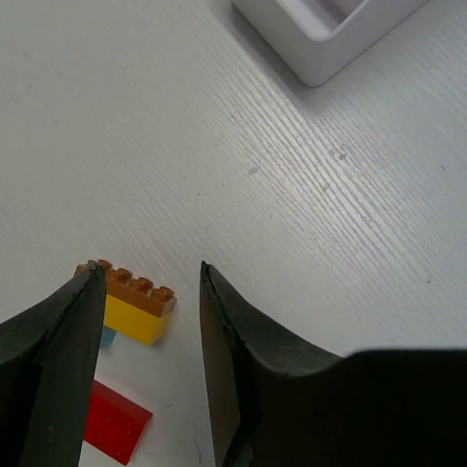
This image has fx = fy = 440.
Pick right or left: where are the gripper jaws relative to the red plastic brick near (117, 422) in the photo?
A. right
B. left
A
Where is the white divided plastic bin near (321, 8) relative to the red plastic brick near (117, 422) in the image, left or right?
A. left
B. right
B
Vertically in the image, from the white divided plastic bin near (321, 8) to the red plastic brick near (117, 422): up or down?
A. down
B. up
A
